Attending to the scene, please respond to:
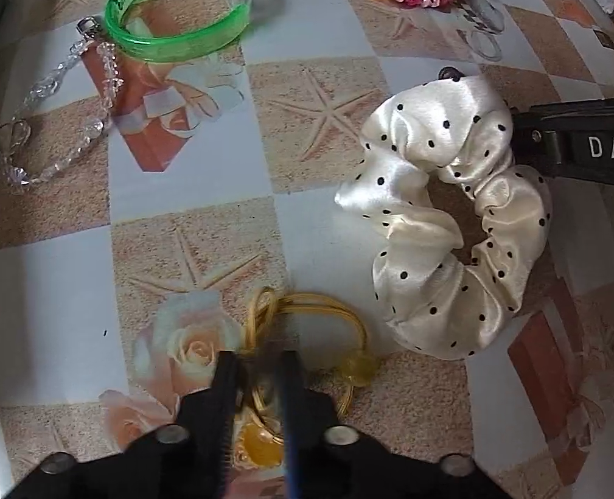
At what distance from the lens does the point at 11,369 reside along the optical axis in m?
0.110

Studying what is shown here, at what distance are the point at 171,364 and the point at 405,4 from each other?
223 mm

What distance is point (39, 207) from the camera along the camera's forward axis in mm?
128

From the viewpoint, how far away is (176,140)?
0.467 ft

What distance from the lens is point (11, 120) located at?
0.134 meters

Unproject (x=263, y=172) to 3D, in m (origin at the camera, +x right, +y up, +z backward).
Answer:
(-0.016, 0.030, -0.144)

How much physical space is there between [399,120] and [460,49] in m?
0.110

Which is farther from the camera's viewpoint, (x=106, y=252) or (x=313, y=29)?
(x=313, y=29)

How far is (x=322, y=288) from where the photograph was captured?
0.136 m

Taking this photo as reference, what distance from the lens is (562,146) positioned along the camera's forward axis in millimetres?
96

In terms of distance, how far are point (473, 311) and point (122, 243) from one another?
133 mm

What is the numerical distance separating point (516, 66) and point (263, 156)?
17.1 centimetres

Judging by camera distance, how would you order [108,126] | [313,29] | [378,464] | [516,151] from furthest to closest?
[313,29] > [108,126] > [516,151] > [378,464]

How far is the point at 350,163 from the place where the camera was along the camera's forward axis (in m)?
0.150

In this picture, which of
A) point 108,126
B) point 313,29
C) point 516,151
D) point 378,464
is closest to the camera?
point 378,464

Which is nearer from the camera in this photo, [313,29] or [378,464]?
[378,464]

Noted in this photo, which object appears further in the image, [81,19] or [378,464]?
[81,19]

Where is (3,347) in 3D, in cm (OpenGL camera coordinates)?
(-12.1, -3.9, -11.1)

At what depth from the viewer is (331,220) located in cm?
14.3

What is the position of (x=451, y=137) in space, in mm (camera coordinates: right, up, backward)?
(45, 35, -107)

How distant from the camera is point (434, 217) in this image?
0.397 ft

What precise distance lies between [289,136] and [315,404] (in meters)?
0.105

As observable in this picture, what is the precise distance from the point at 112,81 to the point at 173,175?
61mm
